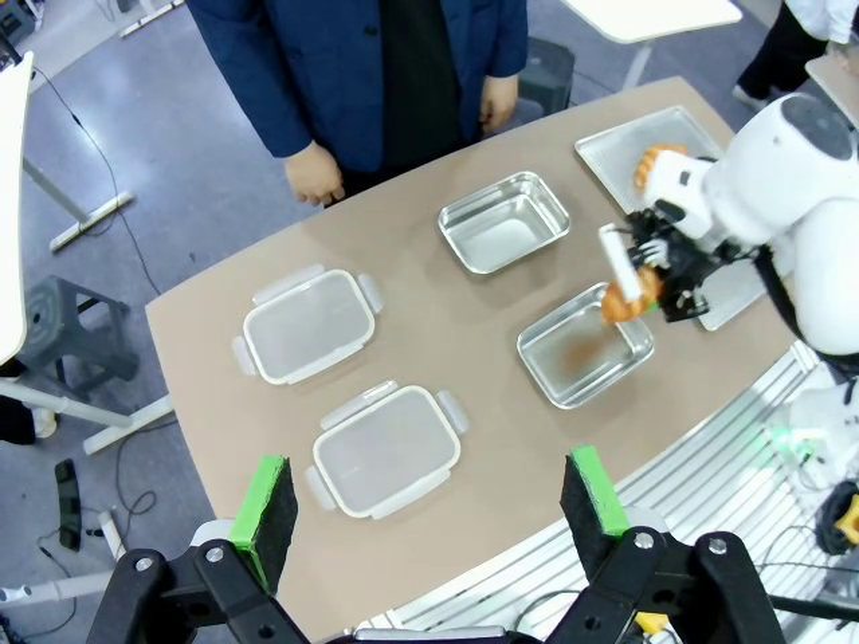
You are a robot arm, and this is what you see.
<question>Measure the container at (512, 218) to the dark blue sleeve at (239, 39), straight line. Roughly is fine. Answer in a sentence.</question>
<answer>distance from the container at (512, 218) to the dark blue sleeve at (239, 39) is roughly 500 millimeters</answer>
<question>Estimate the container at (512, 218)'s real width, not how big it looks in the image. Roughly is fine. Answer in a sentence.</question>
<answer>The width of the container at (512, 218) is 123 millimeters.</answer>
<question>What's the physical length of the container at (512, 218)? Roughly is fine. Answer in a sentence.</question>
<answer>The actual length of the container at (512, 218) is close to 183 millimeters.</answer>
<question>Out of the container at (512, 218) and the dark blue sleeve at (239, 39), which one is the farther away? Answer in a sentence.</question>
<answer>Checking the container at (512, 218) against the dark blue sleeve at (239, 39), the farther from the camera turns out to be the container.</answer>
